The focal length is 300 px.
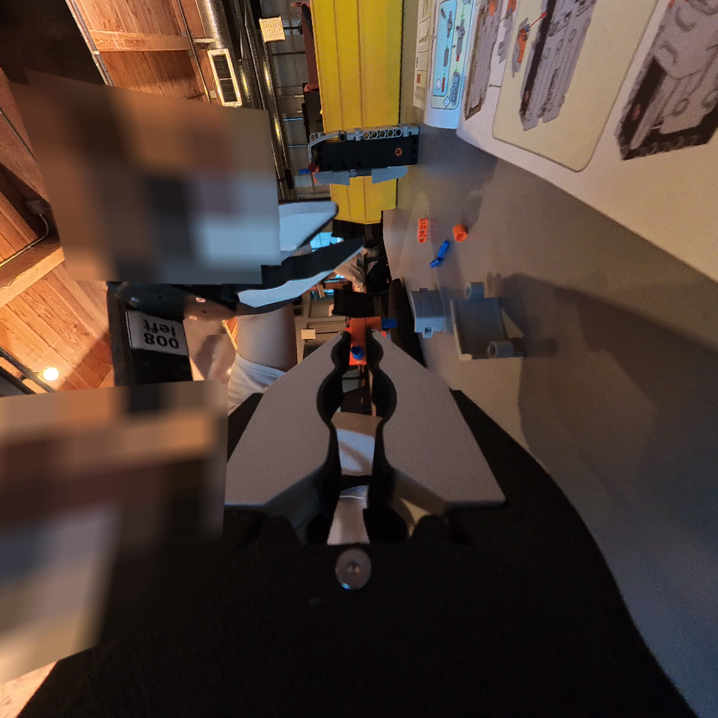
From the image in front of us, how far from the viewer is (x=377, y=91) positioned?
383 mm

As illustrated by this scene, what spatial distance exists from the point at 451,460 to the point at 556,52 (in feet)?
0.432

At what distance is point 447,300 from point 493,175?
0.330 ft

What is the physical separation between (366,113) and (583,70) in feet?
1.293

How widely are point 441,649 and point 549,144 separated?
14.1 cm

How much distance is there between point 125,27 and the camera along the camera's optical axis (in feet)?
12.379

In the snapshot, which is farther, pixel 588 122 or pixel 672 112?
pixel 588 122

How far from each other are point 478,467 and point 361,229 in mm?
3720

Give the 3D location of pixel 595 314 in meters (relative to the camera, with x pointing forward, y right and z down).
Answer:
(0.091, 0.072, -0.013)

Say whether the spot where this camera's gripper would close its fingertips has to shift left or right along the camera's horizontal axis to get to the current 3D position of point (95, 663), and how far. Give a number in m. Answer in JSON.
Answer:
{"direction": "left", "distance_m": 0.036}

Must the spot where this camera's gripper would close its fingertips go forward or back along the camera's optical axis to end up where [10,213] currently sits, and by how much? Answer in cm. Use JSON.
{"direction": "forward", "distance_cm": 222.6}

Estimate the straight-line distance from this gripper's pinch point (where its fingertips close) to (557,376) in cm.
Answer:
8.8

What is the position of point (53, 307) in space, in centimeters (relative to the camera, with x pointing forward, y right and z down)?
(266.5, -270.5, -45.5)

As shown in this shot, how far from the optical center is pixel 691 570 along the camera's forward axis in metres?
0.068

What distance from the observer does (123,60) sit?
3668 mm

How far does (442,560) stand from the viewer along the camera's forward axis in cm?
5.1

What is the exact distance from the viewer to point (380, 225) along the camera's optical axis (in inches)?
139.21

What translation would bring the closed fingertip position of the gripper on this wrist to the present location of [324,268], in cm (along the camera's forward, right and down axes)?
(2.1, -1.8, -3.9)

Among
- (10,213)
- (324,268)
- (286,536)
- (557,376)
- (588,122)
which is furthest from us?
(10,213)

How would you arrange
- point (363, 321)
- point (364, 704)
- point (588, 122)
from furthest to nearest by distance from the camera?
point (363, 321) → point (588, 122) → point (364, 704)

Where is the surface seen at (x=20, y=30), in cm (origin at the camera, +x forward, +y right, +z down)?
(184.3, -206.9, -201.2)

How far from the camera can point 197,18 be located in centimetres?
490.5

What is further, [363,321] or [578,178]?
[363,321]

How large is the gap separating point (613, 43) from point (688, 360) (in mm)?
82

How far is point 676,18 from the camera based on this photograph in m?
0.063

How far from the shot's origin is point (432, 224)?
273 mm

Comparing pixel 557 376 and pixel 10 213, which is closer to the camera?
pixel 557 376
